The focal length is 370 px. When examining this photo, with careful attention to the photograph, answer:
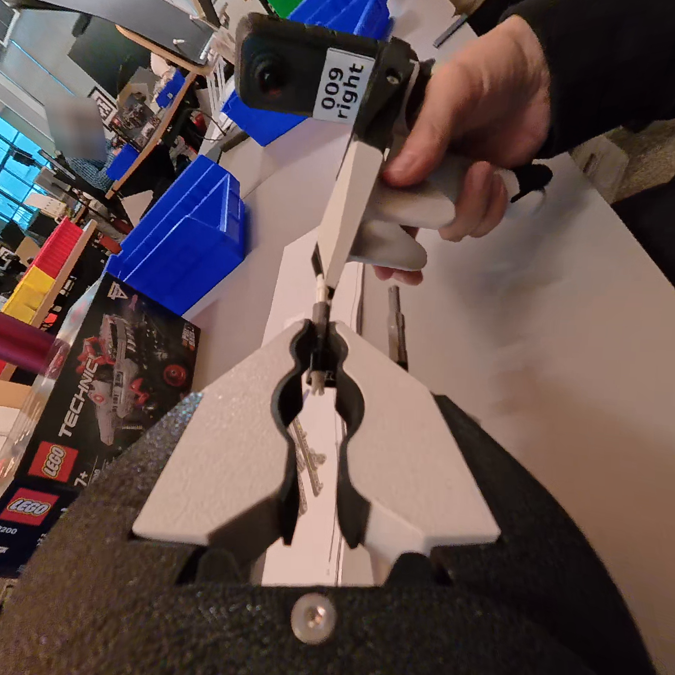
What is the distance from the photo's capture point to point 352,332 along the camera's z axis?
0.409 feet

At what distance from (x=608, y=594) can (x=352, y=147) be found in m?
0.169

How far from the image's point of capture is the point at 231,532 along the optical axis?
0.062 meters

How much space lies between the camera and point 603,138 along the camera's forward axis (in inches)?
36.60

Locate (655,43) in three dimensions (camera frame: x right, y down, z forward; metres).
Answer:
(0.163, -0.149, 0.213)

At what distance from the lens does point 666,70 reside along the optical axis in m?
0.220

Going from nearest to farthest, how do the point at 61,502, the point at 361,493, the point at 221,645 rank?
the point at 221,645
the point at 361,493
the point at 61,502

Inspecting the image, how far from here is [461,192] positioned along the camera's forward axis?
211mm

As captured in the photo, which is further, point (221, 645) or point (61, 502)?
point (61, 502)

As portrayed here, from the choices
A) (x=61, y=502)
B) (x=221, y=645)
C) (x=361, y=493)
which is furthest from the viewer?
(x=61, y=502)

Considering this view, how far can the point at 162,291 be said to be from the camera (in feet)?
1.850

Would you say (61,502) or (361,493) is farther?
(61,502)

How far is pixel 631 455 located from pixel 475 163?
16.8cm

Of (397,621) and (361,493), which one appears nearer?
(397,621)

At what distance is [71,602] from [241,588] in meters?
0.026

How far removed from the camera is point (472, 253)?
0.292 meters

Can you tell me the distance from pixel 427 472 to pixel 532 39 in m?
0.245

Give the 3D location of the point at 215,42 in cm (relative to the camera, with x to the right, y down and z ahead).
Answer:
(-33.9, -80.1, 106.5)

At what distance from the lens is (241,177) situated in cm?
79.7

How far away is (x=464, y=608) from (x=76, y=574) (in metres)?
0.059

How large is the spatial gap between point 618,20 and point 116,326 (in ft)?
1.545

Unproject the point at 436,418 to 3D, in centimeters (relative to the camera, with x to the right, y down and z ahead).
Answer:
(2.4, 2.0, 9.0)

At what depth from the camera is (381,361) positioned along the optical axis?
11.0 centimetres
